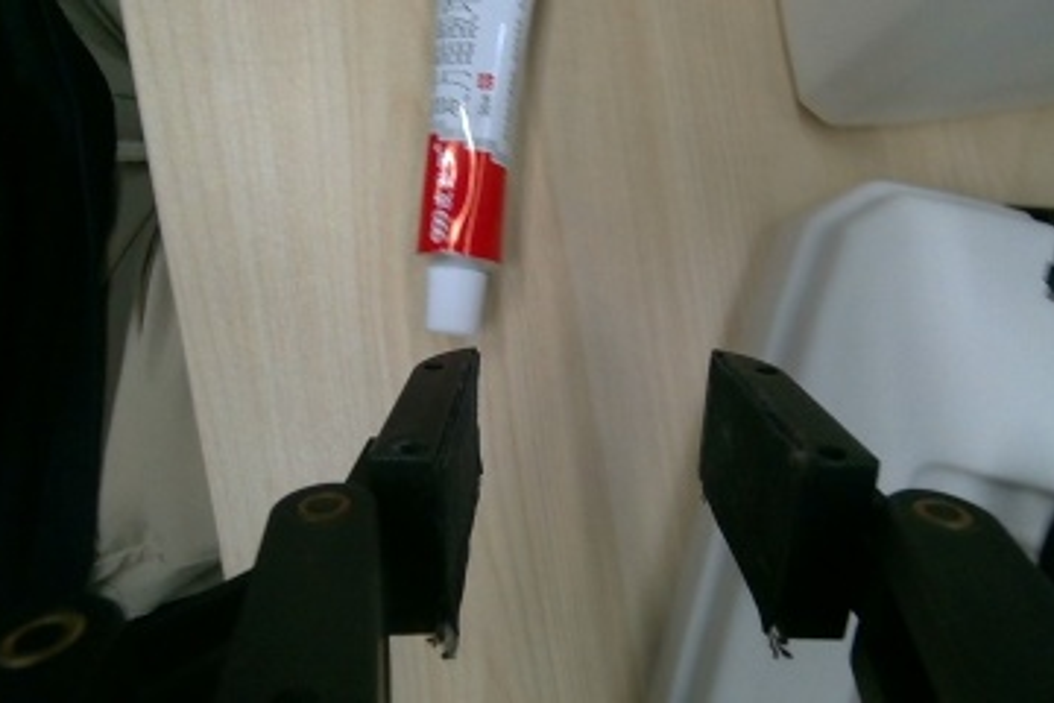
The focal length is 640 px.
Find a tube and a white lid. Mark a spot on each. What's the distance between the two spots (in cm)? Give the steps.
Tube: pixel (472, 83), depth ≈ 15.2 cm
White lid: pixel (455, 279), depth ≈ 15.2 cm
Difference across the image ≈ 4.7 cm
Depth difference = 15.2 - 15.2 = 0.0 cm
Distance = √(difference across the image² + depth difference²) = √(4.7² + 0.0²) = 4.7 cm
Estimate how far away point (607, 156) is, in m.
0.17
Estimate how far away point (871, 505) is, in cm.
6.9
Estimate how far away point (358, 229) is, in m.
0.17
